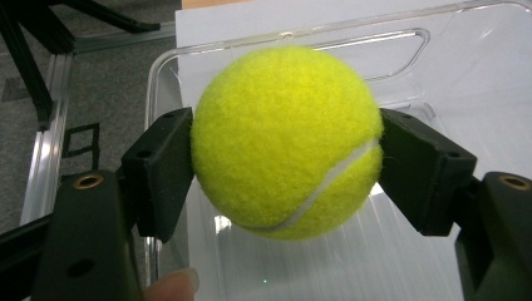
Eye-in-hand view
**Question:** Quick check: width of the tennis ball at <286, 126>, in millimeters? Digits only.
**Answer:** 65

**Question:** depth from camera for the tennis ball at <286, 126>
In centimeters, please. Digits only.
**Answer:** 8.1

